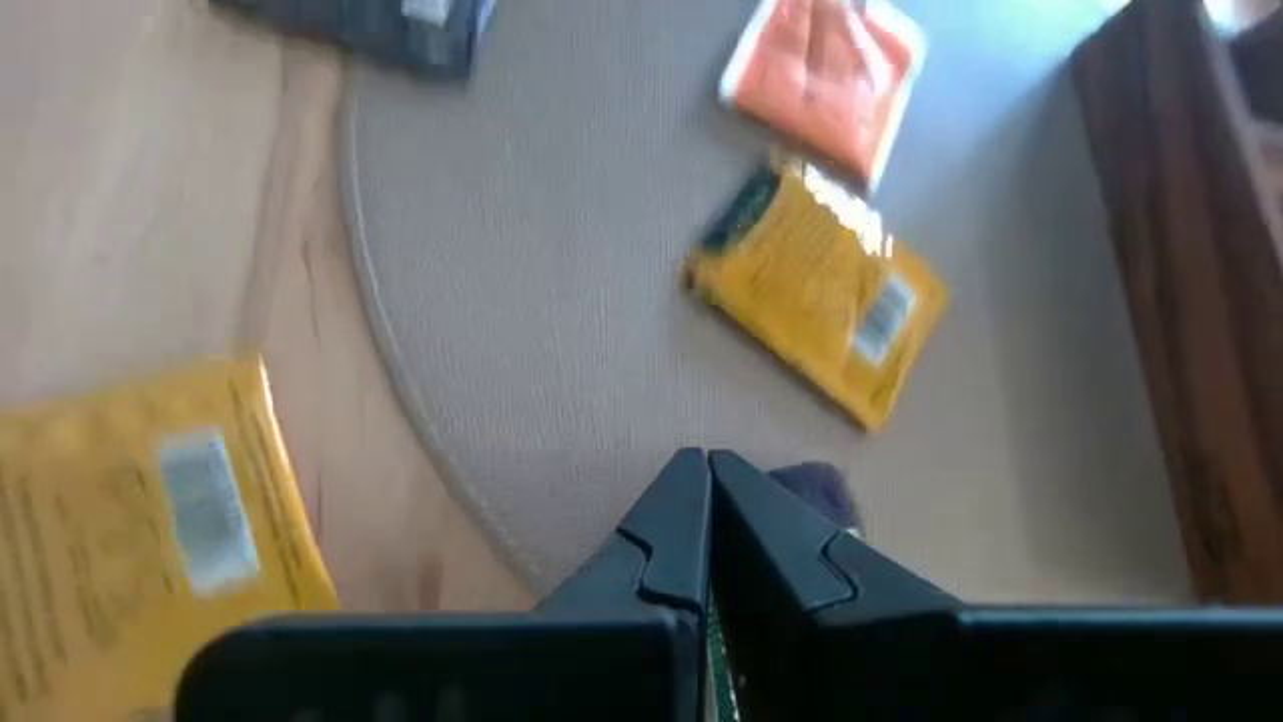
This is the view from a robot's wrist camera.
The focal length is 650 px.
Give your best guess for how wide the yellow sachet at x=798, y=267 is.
~0.073 m
